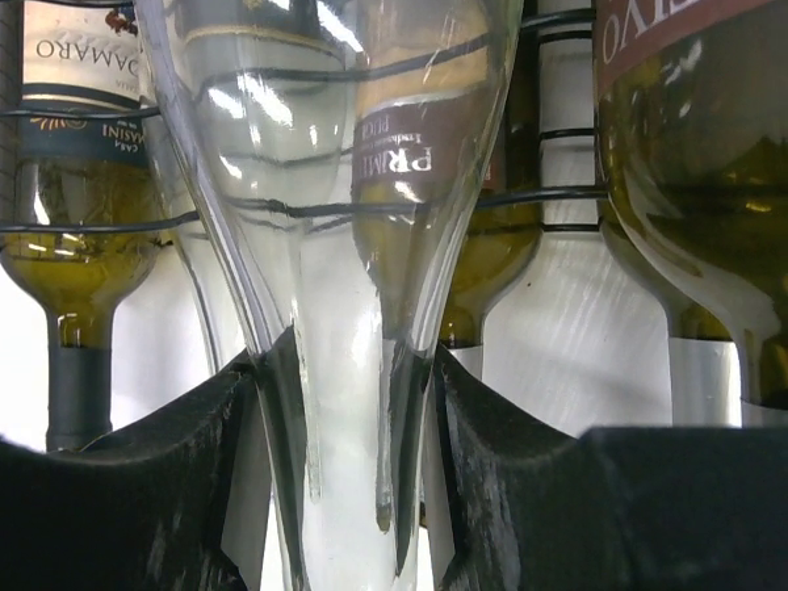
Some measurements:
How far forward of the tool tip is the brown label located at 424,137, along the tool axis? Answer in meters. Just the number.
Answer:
0.005
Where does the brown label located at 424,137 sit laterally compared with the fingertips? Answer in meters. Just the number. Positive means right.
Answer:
0.017
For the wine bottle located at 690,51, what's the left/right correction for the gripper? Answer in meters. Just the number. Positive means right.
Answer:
0.051
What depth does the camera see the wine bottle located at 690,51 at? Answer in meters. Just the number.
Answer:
0.072
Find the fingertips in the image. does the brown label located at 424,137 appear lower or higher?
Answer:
higher
